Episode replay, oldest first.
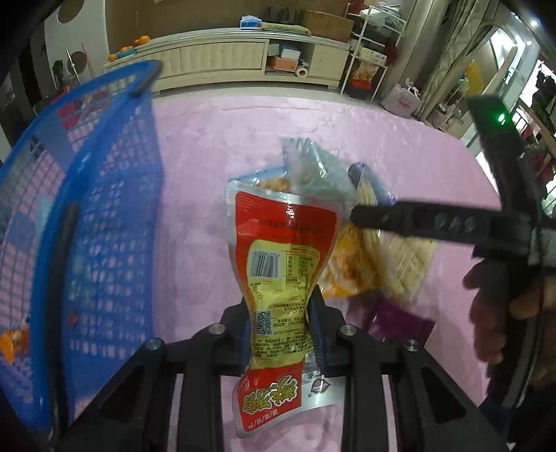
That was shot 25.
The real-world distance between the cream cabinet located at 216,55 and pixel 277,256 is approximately 1.442m.
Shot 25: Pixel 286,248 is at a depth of 0.105m.
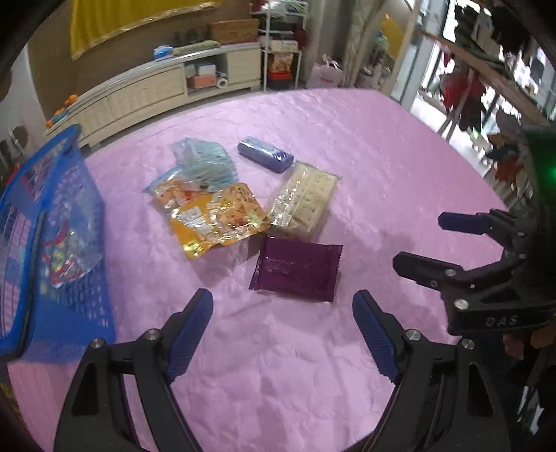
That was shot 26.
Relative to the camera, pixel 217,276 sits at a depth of 0.190m.
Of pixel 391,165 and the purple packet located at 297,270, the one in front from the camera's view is the purple packet located at 297,270.
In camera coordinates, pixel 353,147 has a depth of 0.321m.
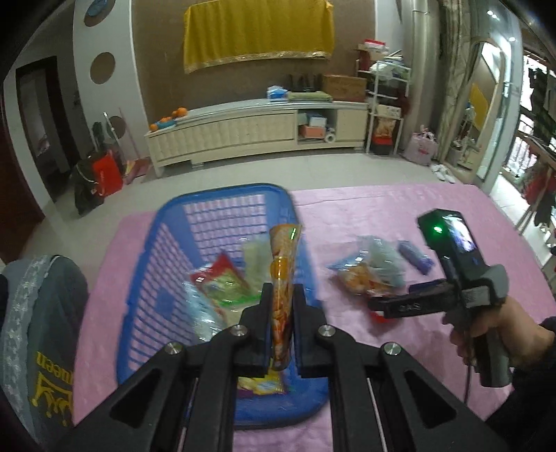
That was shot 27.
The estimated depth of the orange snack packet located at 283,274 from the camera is 0.107m.
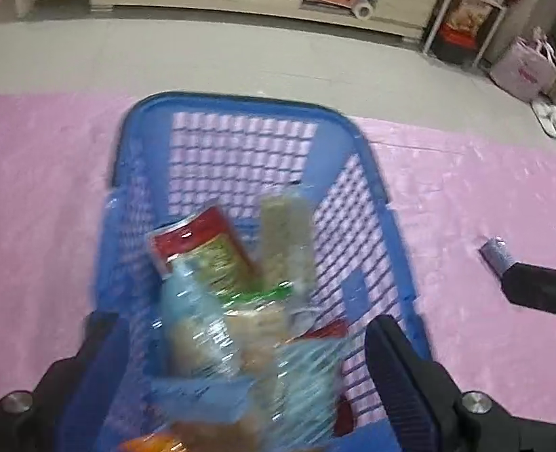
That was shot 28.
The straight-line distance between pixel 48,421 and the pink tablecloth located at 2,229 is 0.325m.
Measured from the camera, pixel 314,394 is 0.240m away.
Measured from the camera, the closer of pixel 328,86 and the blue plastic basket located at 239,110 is the blue plastic basket located at 239,110.
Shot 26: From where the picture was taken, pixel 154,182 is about 0.219m away.
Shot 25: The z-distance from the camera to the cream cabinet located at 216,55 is 0.935m.
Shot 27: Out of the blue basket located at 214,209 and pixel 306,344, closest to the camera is pixel 306,344.
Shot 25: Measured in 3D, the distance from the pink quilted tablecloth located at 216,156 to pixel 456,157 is 0.546m.
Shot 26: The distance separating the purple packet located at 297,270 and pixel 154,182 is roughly 0.194m.
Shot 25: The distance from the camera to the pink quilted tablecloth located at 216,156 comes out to 0.240m.
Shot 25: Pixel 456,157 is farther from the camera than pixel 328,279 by 0.216m.
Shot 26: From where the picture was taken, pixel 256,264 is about 0.191m away.
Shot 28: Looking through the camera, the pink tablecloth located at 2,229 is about 0.318m away.
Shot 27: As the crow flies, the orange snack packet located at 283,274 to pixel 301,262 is 0.081m.
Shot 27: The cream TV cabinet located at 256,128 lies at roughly 1.357m from the camera.
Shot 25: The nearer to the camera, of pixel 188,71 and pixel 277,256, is pixel 277,256.
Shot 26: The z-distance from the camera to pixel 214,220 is 0.195m.
